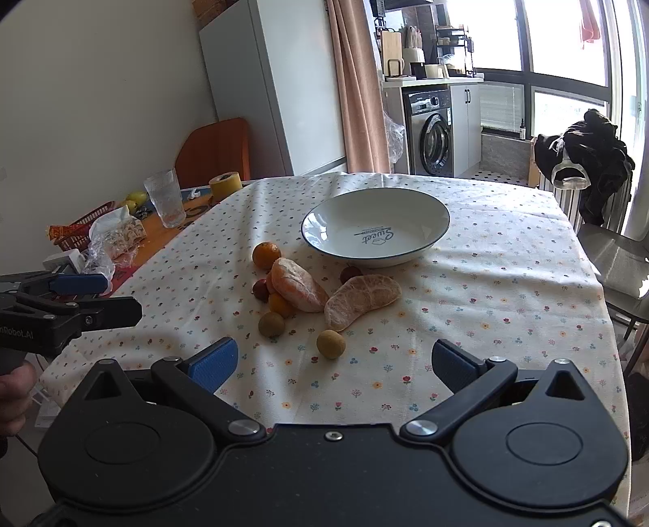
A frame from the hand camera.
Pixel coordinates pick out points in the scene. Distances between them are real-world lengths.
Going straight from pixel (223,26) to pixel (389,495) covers 151.4 cm.
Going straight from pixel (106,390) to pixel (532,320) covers 33.5 cm.
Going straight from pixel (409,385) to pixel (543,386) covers 18.8 cm.
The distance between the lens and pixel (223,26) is 95.1 cm.
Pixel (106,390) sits 6.4 cm from the camera.
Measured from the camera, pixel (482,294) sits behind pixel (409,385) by 7.0 cm.
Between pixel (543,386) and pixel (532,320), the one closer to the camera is pixel (543,386).
